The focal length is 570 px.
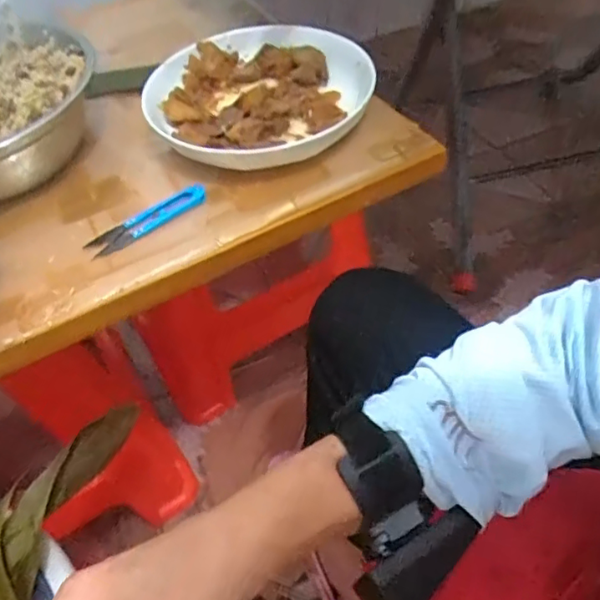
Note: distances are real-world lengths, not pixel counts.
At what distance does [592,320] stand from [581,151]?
92.9 cm

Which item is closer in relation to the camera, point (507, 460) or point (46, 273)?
point (507, 460)

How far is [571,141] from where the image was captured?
106.5 centimetres

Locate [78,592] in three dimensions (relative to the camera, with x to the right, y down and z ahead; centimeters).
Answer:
(-9.4, 12.4, 24.0)

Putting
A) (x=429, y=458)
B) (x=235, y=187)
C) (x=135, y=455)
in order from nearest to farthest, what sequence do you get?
(x=429, y=458)
(x=235, y=187)
(x=135, y=455)

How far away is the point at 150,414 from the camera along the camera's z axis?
0.801 metres

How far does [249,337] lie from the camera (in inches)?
35.39

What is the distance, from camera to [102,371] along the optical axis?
713mm

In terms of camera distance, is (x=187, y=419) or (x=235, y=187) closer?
(x=235, y=187)

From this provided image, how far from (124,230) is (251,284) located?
0.414 metres

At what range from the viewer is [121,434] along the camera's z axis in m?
0.513

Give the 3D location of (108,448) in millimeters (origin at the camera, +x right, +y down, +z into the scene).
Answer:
(-171, 132, 504)

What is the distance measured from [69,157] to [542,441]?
45.7 cm

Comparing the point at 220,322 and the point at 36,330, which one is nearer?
the point at 36,330

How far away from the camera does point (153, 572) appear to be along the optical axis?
0.238 m

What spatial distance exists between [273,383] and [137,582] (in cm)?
70.6

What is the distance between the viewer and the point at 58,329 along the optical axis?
1.307 feet

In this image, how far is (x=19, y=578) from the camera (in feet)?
1.404

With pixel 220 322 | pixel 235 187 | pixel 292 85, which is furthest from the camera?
pixel 220 322

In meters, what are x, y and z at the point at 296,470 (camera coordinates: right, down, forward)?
(-0.002, 0.081, 0.268)

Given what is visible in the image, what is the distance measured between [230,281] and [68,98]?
0.418 metres

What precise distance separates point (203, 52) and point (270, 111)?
0.105 metres

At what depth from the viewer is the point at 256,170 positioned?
474 mm
